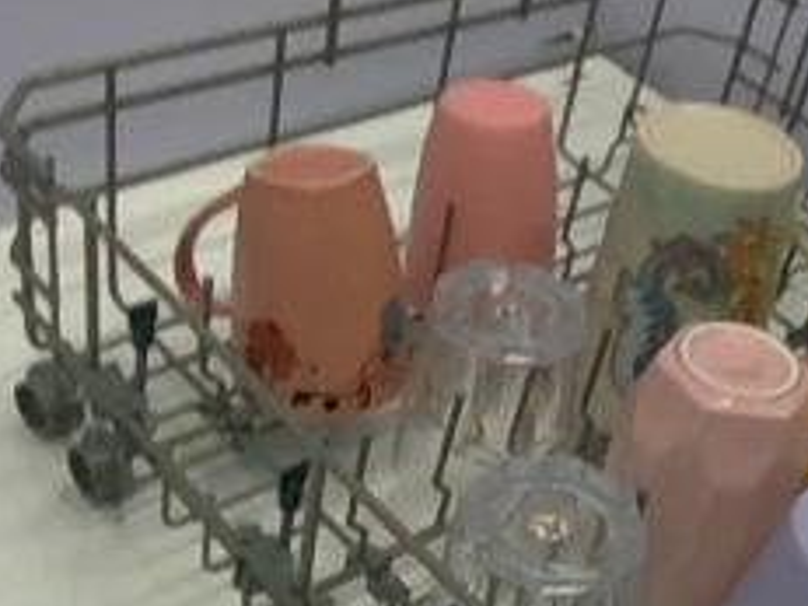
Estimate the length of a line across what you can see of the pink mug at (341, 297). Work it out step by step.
Actual size ≈ 10.1 cm
Endpoints: (238, 187), (401, 361)
Size in pixels = √((401 - 238)² + (361 - 187)²) = 238 px
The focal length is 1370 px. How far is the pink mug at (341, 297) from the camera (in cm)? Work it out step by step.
Distance = focal length · actual size / size in pixels = 1370 · 10.1 / 238 = 58.1 cm
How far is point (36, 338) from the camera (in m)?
0.601
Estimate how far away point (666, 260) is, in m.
0.587
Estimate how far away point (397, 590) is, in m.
0.562
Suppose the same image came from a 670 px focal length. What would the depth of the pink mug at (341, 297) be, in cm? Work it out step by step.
Distance = focal length · actual size / size in pixels = 670 · 10.1 / 238 = 28.4 cm
